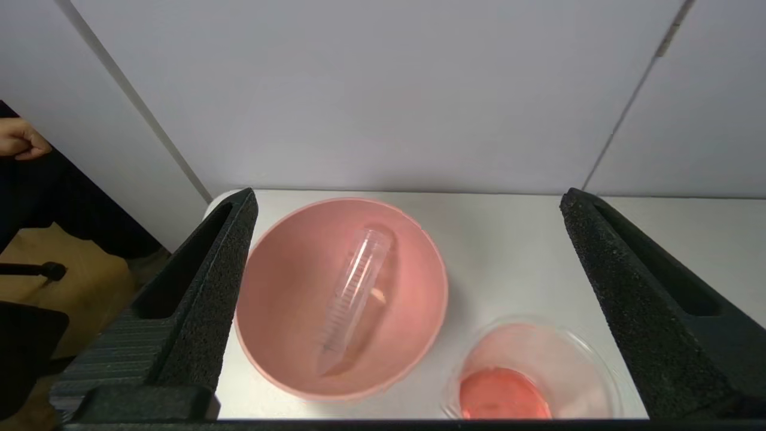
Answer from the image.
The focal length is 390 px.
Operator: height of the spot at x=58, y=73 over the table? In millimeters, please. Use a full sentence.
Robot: Measured up from the table, the spot at x=58, y=73 is at 156 mm.
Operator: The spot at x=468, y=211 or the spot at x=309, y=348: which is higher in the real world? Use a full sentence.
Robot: Of the spot at x=468, y=211 and the spot at x=309, y=348, the spot at x=309, y=348 is higher.
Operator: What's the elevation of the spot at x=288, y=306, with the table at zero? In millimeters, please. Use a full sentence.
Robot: The spot at x=288, y=306 is 29 mm above the table.
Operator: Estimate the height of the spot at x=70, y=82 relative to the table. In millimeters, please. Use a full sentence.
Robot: Relative to the table, the height of the spot at x=70, y=82 is 147 mm.
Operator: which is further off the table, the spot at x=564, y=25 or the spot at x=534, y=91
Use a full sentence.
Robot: The one that's higher is the spot at x=564, y=25.
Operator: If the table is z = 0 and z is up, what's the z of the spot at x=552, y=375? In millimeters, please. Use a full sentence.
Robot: Relative to the table, the height of the spot at x=552, y=375 is 0 mm.
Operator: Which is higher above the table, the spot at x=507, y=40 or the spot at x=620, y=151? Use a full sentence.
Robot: The one that's higher is the spot at x=507, y=40.
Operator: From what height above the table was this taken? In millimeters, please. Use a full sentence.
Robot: The camera is 331 mm above the table.
